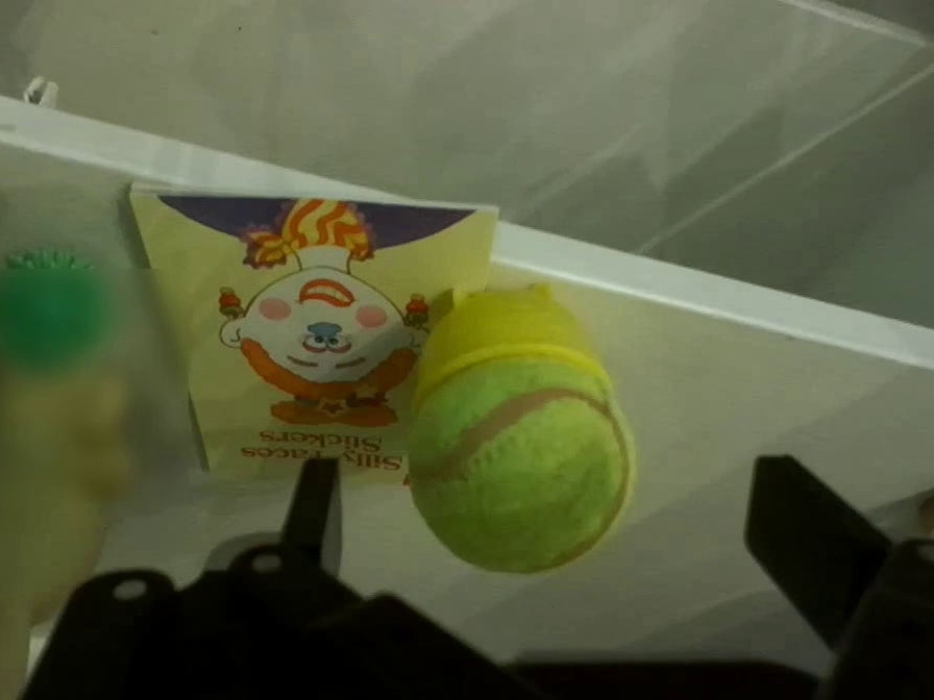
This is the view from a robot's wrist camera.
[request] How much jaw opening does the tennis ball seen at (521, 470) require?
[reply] 0.059 m
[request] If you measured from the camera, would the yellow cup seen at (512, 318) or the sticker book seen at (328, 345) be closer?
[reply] The yellow cup
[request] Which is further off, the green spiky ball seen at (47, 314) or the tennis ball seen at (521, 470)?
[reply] The green spiky ball
